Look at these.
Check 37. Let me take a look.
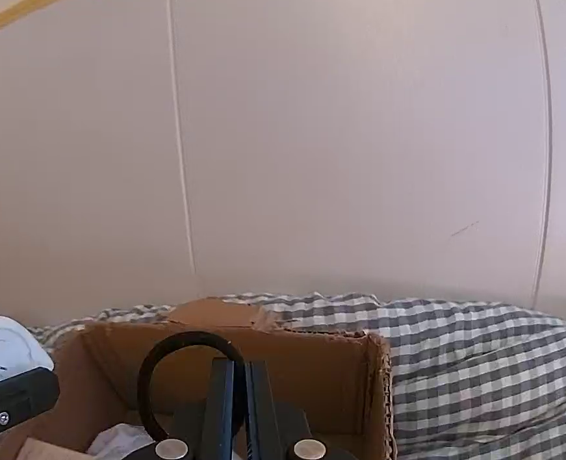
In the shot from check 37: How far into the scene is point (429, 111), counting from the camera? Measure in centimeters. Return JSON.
{"value_cm": 36.6}
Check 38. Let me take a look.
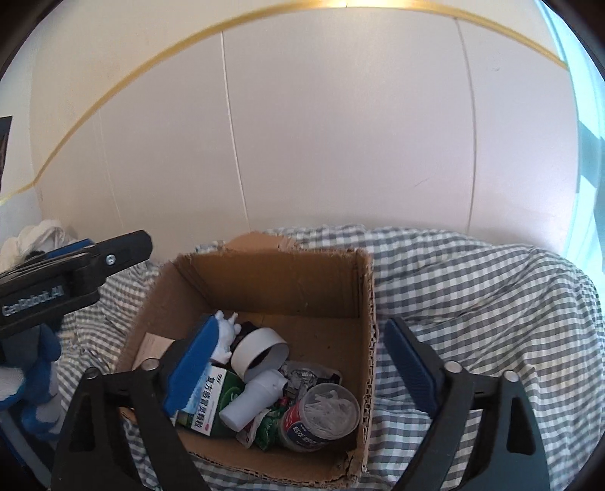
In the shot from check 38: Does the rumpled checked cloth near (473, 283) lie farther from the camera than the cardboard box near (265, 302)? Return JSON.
{"value": false}
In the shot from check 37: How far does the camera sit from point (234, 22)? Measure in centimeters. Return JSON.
{"value_cm": 37.0}
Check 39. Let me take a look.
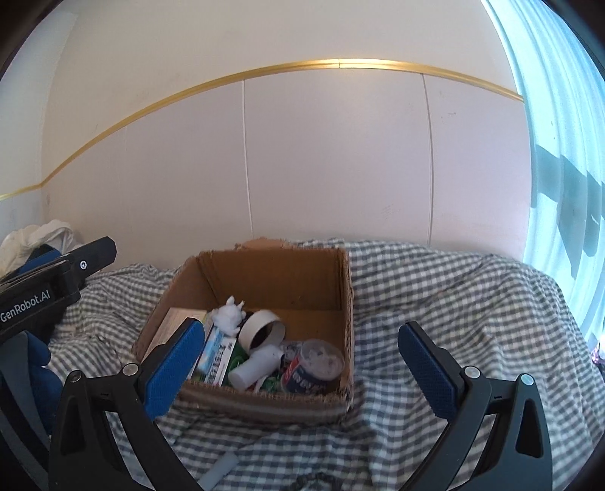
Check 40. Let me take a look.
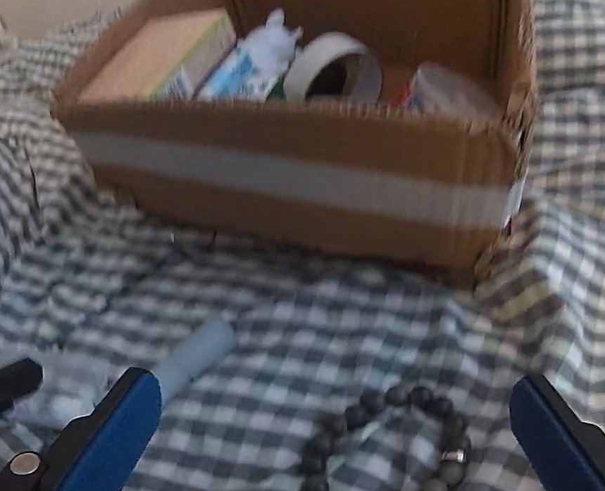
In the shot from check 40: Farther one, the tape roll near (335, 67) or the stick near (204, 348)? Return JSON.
{"value": "tape roll"}
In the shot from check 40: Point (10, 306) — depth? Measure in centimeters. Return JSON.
{"value_cm": 27.1}
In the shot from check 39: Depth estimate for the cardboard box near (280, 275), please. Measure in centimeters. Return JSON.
{"value_cm": 39.3}
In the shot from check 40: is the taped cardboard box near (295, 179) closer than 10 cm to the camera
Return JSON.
{"value": false}
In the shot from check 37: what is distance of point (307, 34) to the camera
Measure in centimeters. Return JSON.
{"value_cm": 36.4}
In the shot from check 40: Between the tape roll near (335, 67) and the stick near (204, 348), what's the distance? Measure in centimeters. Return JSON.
{"value_cm": 22.9}
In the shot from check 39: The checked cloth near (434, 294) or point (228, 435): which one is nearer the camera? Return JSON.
{"value": "point (228, 435)"}
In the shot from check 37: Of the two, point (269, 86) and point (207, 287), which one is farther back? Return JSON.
{"value": "point (207, 287)"}
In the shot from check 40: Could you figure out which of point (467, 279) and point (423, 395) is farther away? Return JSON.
{"value": "point (467, 279)"}
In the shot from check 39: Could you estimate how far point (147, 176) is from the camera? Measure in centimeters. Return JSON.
{"value_cm": 50.4}
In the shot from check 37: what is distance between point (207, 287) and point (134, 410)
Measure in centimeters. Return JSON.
{"value_cm": 16.5}
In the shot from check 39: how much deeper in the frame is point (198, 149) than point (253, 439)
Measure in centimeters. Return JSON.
{"value_cm": 22.6}
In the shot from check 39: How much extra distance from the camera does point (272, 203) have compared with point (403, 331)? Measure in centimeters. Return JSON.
{"value_cm": 38.9}
